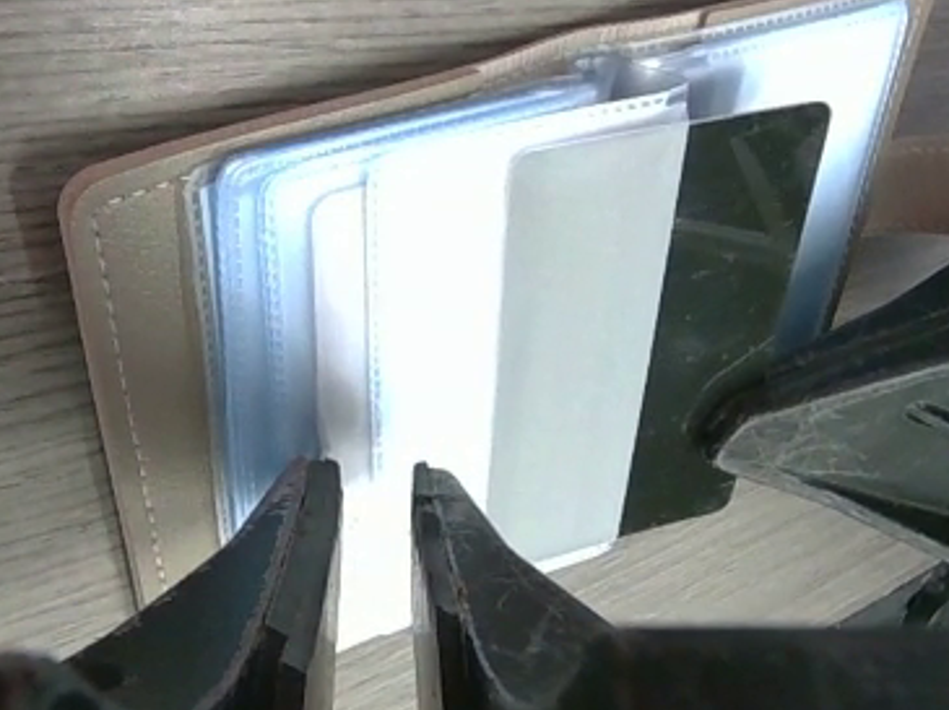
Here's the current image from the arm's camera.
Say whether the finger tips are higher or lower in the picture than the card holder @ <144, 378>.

lower

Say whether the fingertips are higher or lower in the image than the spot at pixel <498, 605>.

higher

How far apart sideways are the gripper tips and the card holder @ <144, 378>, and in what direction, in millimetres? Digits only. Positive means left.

28

